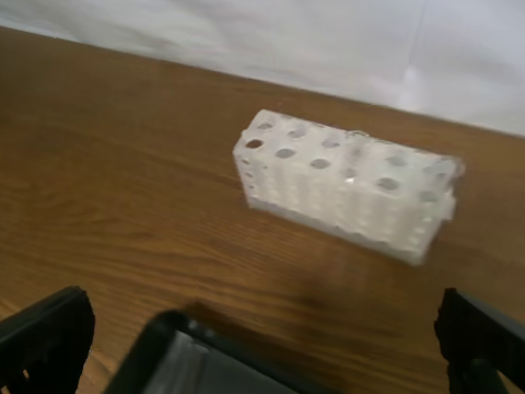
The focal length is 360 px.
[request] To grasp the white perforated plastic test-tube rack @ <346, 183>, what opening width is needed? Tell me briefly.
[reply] About 104 mm, judging by the image.
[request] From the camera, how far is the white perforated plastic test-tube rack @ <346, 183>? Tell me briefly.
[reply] Looks like 291 mm.
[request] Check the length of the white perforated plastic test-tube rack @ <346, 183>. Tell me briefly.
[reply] Around 221 mm long.
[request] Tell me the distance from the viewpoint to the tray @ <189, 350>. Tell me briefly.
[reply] About 305 mm.
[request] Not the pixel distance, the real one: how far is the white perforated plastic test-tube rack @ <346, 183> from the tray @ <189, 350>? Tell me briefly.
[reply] They're about 193 mm apart.
